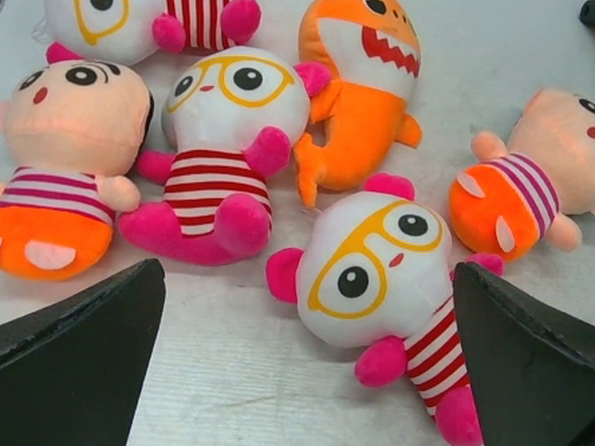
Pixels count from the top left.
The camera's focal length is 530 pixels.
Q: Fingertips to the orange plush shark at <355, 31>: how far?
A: 337 mm, roughly.
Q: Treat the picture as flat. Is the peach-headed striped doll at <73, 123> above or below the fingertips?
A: In the picture, the peach-headed striped doll at <73, 123> is above the fingertips.
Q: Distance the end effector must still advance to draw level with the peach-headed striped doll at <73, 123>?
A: That'd be 191 mm.
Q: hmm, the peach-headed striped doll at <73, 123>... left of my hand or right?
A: My answer: left.
